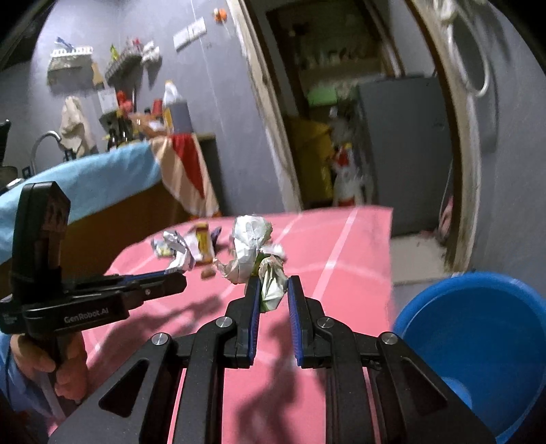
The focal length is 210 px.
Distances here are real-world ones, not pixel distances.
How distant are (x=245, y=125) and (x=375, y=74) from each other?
5.080 feet

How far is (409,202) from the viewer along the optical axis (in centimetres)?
92.2

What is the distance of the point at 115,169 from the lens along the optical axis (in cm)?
36.9

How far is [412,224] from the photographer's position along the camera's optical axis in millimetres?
972

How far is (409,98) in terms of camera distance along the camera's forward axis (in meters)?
0.700

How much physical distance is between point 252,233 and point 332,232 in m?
0.164

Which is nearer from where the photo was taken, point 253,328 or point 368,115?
point 253,328

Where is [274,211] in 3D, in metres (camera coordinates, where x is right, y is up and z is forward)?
(0.014, 0.062, 0.807)

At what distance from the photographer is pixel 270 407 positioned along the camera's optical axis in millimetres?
92

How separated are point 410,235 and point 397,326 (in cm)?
106.0

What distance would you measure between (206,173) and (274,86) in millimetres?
419

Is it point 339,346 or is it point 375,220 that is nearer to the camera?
point 339,346

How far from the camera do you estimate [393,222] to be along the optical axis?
1005 millimetres

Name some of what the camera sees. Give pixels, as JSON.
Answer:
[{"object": "blue basin", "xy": [484, 341]}]

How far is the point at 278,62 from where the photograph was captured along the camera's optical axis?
1.488m

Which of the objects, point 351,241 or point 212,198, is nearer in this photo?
point 351,241

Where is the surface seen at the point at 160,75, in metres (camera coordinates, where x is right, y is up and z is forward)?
(-0.508, 0.702, 0.677)

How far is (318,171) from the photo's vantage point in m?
1.573
